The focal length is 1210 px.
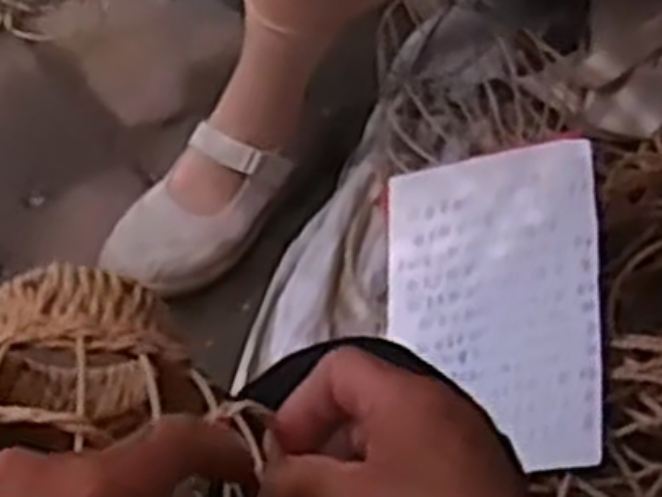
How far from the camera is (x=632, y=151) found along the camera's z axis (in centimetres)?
112.8

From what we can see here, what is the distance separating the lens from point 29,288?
50.1 centimetres

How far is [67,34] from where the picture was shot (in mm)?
1249

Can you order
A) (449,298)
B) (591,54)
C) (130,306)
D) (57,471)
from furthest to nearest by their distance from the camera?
(591,54)
(449,298)
(130,306)
(57,471)

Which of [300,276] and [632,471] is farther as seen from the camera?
[300,276]

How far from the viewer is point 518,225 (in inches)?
38.64

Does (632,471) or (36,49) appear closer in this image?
(632,471)

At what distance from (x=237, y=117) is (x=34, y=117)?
0.875 feet

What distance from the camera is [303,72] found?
1.02m

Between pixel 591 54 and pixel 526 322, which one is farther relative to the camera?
pixel 591 54

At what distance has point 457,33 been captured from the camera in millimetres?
1240

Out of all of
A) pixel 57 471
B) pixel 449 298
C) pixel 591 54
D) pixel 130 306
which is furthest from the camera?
pixel 591 54

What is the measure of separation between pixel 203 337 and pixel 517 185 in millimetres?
294

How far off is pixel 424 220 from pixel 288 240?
157 millimetres

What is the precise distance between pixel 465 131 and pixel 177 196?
1.028 ft

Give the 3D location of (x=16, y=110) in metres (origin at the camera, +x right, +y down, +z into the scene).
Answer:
(-0.314, -0.138, 1.209)

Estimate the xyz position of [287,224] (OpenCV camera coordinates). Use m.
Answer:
(-0.042, -0.023, 1.166)

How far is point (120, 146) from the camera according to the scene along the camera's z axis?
1.19 meters

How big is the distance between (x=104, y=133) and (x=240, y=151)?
19.0 cm

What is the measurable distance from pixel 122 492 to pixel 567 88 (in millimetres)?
909

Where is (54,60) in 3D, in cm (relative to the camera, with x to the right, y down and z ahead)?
(-28.4, -19.3, 124.0)

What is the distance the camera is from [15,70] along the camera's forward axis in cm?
123.7

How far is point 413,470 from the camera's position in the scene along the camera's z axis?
0.37 m
